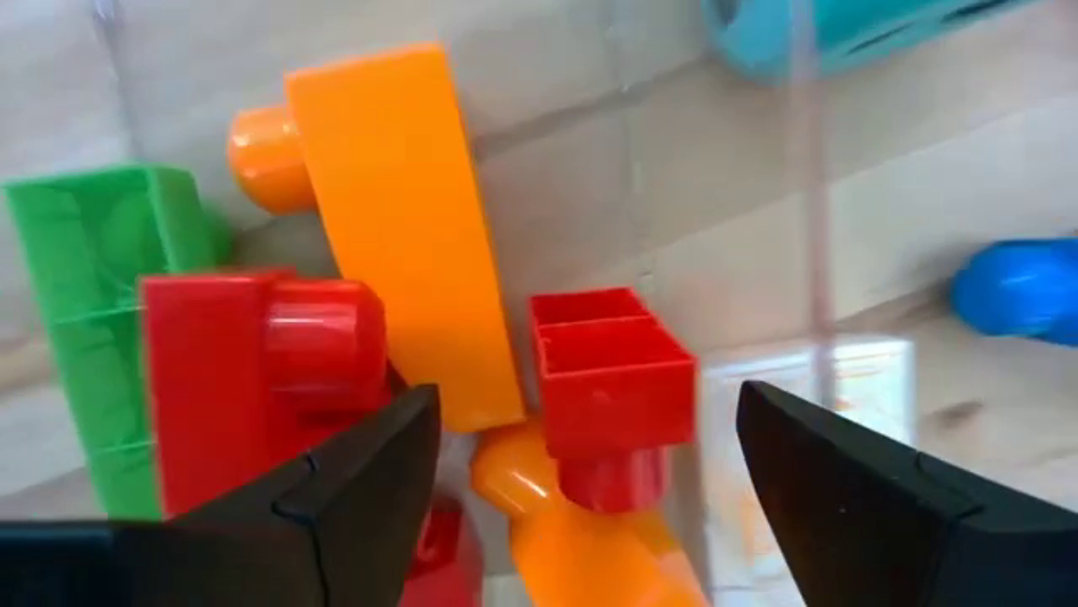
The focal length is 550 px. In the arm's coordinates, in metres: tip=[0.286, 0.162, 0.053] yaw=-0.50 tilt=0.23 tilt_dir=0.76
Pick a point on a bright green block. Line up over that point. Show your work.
Bright green block: at (113, 225)
Going straight down, the gripper lands at: (594, 403)
Offset right in the picture ≈ -0.111 m
Offset up in the picture ≈ 0.037 m
Picture right, in the arm's axes = (cos(yaw), sin(yaw)) = (cos(-0.50), sin(-0.50)) = (0.878, -0.479)
Picture up, in the arm's axes = (-sin(yaw), cos(yaw)) = (0.479, 0.878)
Move = offset right * picture right + offset up * picture up = -0.111 * (0.878, -0.479) + 0.037 * (0.479, 0.878) = (-0.080, 0.086) m
Target = tip + move = (0.286, 0.162) + (-0.080, 0.086) = (0.206, 0.248) m
Length of the move = sqrt((-0.080)^2 + 0.086^2) = 0.117 m
Lined up before the move (within 0.02 m)? 0.117 >= 0.02, so no
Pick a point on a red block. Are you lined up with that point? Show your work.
Red block: at (263, 339)
Going straight down, the gripper lands at: (594, 403)
Offset right in the picture ≈ -0.064 m
Offset up in the picture ≈ 0.014 m
Picture right, in the arm's axes = (cos(yaw), sin(yaw)) = (cos(-0.50), sin(-0.50)) = (0.878, -0.479)
Picture up, in the arm's axes = (-sin(yaw), cos(yaw)) = (0.479, 0.878)
Move = offset right * picture right + offset up * picture up = -0.064 * (0.878, -0.479) + 0.014 * (0.479, 0.878) = (-0.049, 0.043) m
Target = tip + move = (0.286, 0.162) + (-0.049, 0.043) = (0.237, 0.205) m
Length of the move = sqrt((-0.049)^2 + 0.043^2) = 0.065 m
Lined up (within 0.02 m)? 0.065 >= 0.02, so no
